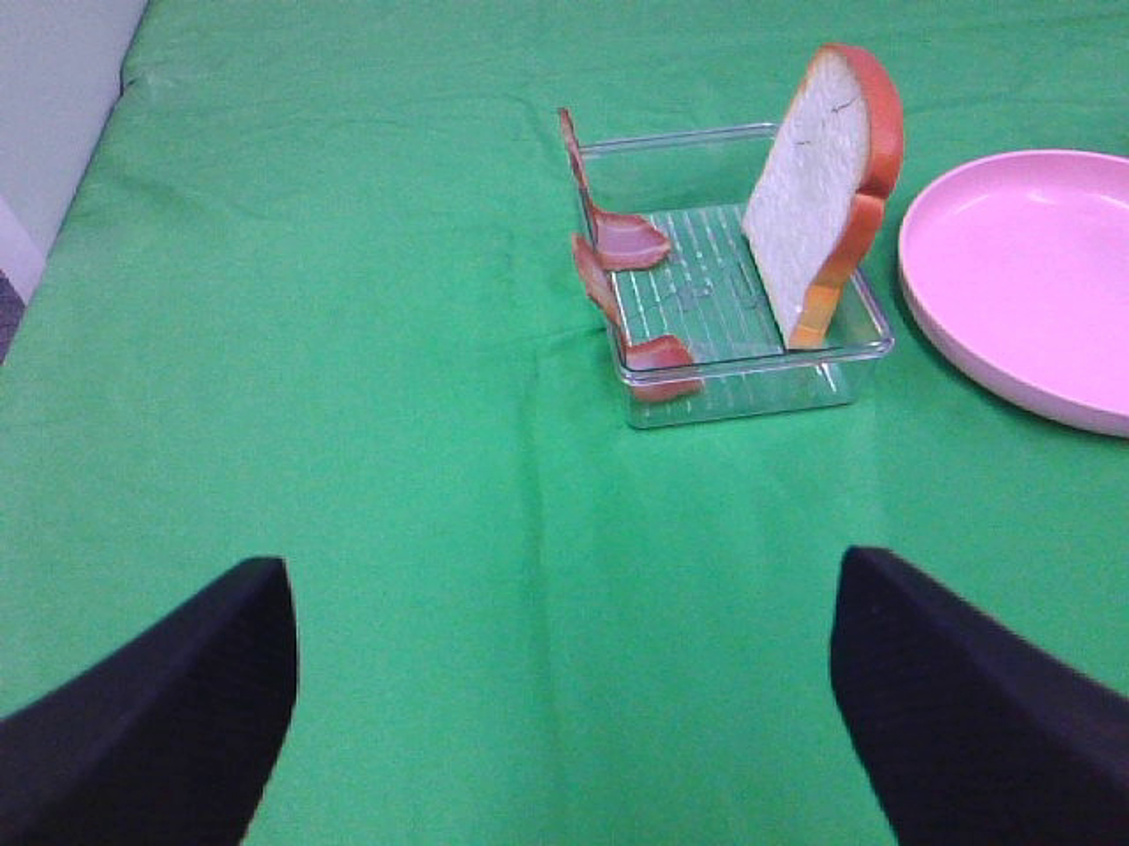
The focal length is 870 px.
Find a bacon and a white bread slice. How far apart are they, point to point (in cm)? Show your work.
Bacon: pixel (628, 242), depth ≈ 53.6 cm
White bread slice: pixel (817, 203), depth ≈ 43.9 cm
Difference across the image ≈ 8.7 cm
Depth difference = 53.6 - 43.9 = 9.7 cm
Distance = sqrt(difference across the image^2 + depth difference^2) = sqrt(8.7^2 + 9.7^2) = 13.0 cm
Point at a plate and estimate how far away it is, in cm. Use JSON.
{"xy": [1013, 245], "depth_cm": 51.6}
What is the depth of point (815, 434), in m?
0.440
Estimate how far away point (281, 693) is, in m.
0.114
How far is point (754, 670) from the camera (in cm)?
36.2
